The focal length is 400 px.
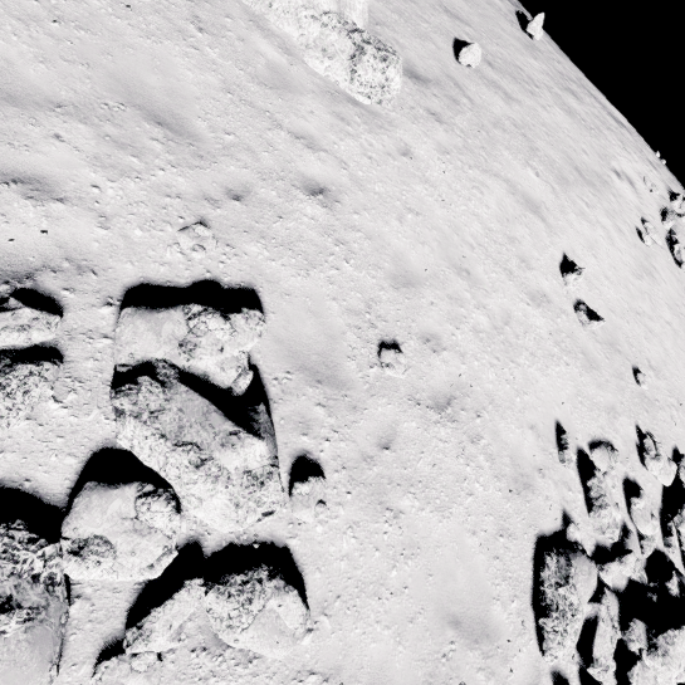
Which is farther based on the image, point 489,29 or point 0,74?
point 489,29

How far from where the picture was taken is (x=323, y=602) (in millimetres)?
4500

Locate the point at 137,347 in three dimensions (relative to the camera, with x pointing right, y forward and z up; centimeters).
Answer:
(-209, 409, -6)

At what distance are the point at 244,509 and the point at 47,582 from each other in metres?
1.63

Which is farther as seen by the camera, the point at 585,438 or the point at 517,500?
the point at 585,438

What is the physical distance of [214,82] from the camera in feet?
21.0

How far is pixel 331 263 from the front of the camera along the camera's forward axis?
6.34m

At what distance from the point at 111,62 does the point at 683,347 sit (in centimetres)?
1725

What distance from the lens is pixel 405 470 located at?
5.79 metres

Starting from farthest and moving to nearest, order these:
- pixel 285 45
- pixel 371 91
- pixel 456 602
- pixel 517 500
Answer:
1. pixel 371 91
2. pixel 285 45
3. pixel 517 500
4. pixel 456 602

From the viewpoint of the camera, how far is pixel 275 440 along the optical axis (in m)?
4.52

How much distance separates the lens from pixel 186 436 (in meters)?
3.85

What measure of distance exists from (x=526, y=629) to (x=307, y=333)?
554 cm

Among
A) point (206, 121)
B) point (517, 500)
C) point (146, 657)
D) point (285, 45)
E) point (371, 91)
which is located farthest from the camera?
point (371, 91)

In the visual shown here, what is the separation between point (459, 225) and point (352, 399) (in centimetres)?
505

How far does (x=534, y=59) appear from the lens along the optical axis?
1458cm

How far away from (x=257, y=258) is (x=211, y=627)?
4.30 metres

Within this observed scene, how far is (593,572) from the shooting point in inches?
276

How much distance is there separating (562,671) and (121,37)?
452 inches

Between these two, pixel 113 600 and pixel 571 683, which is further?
pixel 571 683

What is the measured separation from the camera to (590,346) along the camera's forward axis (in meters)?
10.1

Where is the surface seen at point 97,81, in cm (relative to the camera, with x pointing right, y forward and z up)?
(-318, 528, 339)

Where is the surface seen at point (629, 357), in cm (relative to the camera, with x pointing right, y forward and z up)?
(792, 1112, -43)
